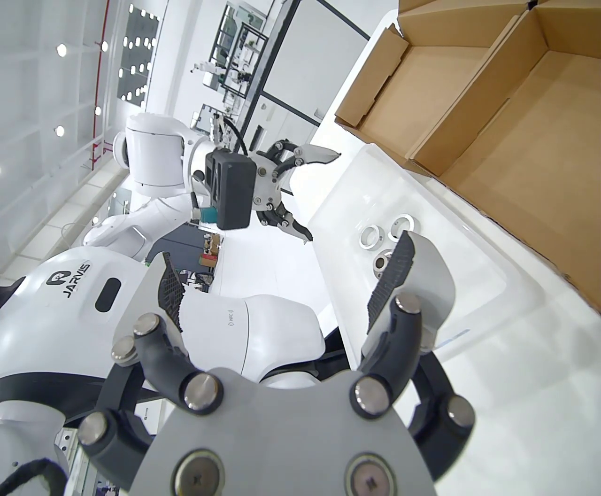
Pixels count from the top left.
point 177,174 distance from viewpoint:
31.2 cm.
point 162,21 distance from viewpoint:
467.1 cm.
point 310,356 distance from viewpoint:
50.1 cm.
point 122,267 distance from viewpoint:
42.2 cm.
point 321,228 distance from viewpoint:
46.2 cm.
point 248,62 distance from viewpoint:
369.4 cm.
